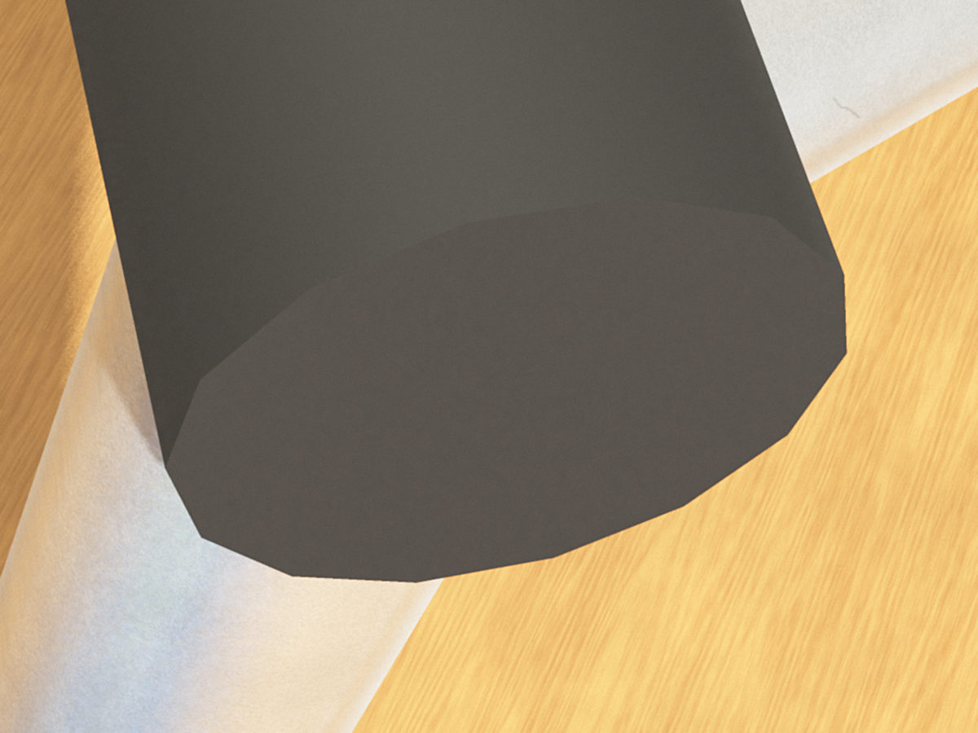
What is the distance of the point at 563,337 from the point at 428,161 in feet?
0.105

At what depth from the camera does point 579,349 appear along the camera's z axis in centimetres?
31.9

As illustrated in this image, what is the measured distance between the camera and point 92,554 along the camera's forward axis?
1.317 ft

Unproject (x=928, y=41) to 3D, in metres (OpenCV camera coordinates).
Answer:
(0.064, -0.048, 0.393)

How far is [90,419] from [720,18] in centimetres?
11.5

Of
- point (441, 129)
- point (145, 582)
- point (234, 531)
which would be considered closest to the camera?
point (441, 129)

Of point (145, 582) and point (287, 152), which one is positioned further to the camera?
point (145, 582)

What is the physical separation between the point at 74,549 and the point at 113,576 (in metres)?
0.011

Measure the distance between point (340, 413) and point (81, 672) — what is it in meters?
0.120

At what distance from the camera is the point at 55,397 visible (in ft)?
3.060

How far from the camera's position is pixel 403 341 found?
1.011ft

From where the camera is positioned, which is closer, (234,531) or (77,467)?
(234,531)

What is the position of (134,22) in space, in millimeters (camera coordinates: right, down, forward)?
(-43, -42, 328)

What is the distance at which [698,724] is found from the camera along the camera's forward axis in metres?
0.890

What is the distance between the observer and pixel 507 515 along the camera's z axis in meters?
0.351

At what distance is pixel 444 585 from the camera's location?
90.8 centimetres

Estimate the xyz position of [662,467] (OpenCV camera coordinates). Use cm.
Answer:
(2.3, 1.3, 35.0)

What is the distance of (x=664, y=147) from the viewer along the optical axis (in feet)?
0.991

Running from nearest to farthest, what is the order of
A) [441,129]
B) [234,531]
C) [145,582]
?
[441,129]
[234,531]
[145,582]

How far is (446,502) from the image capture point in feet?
1.128

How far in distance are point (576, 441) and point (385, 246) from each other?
0.055 meters

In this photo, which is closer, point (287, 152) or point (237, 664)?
point (287, 152)
